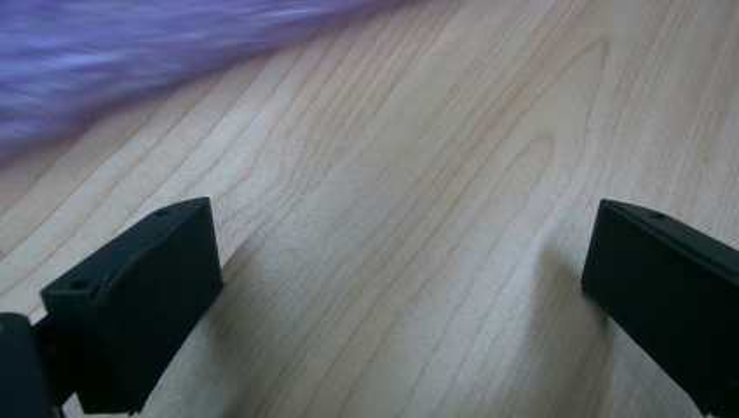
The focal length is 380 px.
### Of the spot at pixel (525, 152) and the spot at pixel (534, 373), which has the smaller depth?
the spot at pixel (534, 373)

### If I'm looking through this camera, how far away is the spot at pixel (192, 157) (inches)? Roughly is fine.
4 inches

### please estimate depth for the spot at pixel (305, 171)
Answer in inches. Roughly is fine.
4 inches

